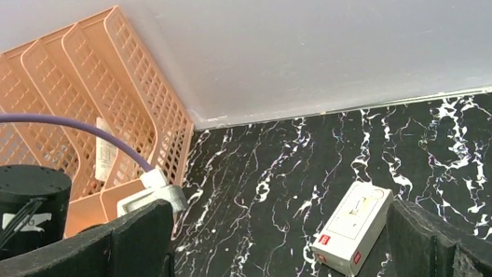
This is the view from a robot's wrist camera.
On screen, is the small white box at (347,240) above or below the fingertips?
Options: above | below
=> below
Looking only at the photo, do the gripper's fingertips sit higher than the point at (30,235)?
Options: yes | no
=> yes
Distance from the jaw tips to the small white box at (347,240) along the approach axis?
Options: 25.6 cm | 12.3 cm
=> 12.3 cm
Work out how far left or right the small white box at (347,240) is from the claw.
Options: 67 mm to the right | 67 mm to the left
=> 67 mm to the right
